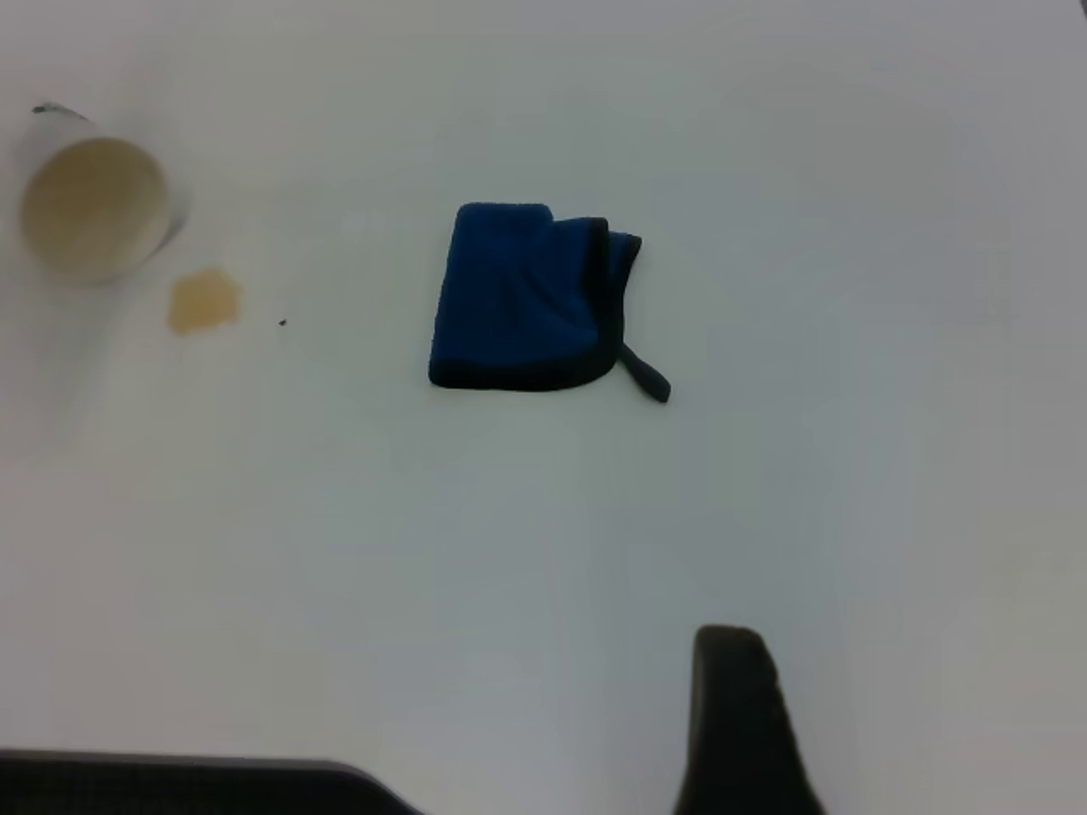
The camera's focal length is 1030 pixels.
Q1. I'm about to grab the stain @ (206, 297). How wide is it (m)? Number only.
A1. 0.041

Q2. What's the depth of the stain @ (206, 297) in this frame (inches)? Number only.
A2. 23.7

